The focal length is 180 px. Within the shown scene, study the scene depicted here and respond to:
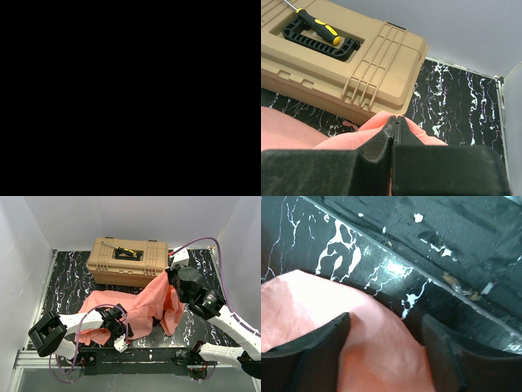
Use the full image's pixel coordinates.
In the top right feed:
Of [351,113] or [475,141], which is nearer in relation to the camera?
[351,113]

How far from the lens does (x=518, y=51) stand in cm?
60.2

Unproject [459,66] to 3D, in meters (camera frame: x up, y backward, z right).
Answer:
(0.132, -0.715, 0.284)

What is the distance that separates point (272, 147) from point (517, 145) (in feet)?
2.28

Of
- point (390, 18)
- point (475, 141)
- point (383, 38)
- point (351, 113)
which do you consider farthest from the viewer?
point (390, 18)

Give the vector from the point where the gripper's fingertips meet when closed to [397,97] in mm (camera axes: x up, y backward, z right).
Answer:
(20, -182, 7)

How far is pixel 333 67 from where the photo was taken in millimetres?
342

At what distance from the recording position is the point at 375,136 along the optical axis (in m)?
0.10

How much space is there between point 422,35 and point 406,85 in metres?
0.37

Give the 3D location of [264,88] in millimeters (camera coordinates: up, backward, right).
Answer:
(28, -517, -351)

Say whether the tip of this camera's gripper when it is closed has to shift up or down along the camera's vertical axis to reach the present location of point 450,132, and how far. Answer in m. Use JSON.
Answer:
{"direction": "down", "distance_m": 0.091}

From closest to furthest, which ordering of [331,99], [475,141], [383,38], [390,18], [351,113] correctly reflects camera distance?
1. [331,99]
2. [383,38]
3. [351,113]
4. [475,141]
5. [390,18]

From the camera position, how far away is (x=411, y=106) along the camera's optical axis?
0.58 m

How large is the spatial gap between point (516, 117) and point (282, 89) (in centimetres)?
73.5

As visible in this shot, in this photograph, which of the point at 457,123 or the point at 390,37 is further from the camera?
the point at 457,123

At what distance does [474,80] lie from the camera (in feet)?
2.23

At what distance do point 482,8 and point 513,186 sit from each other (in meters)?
0.56

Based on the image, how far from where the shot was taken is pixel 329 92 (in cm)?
35.0

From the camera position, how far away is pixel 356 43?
38.7cm

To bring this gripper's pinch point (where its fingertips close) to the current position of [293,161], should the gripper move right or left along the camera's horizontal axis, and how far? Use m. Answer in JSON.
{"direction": "left", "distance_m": 0.022}

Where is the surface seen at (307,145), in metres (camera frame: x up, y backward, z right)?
(-0.113, -0.439, -0.201)

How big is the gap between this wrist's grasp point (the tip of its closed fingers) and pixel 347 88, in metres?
0.21

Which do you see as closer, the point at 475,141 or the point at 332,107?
the point at 332,107

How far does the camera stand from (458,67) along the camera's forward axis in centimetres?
70.5

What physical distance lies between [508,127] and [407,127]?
0.64 meters

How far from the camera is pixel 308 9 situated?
409 mm

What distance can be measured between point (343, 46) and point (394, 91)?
14.7 centimetres
